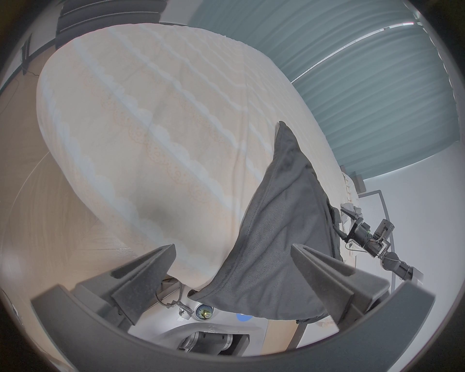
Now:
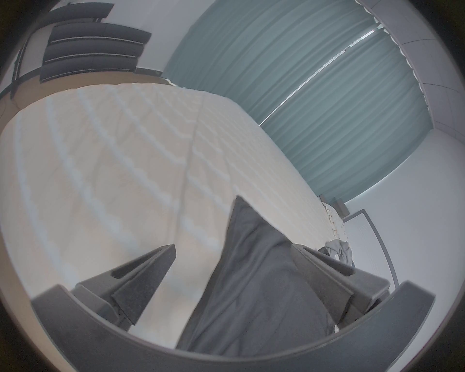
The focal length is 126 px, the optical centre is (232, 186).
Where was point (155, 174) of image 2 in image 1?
[225, 89]
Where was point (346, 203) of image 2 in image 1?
[364, 180]
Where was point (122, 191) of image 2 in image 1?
[205, 91]
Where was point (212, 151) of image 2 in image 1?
[259, 88]
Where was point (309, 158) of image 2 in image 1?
[337, 125]
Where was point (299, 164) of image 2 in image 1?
[326, 129]
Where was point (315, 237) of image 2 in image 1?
[334, 191]
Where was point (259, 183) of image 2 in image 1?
[294, 125]
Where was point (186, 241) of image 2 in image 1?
[252, 137]
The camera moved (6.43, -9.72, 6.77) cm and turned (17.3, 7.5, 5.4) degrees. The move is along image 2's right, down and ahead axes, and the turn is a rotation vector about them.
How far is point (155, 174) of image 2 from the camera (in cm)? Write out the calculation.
Same point in image 1: (225, 89)
Lens distortion: too large to triangulate
Estimated depth ≈ 18.3 cm
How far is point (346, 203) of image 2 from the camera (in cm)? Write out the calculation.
Same point in image 1: (364, 180)
Lens distortion: too large to triangulate
Estimated depth ≈ 153.6 cm
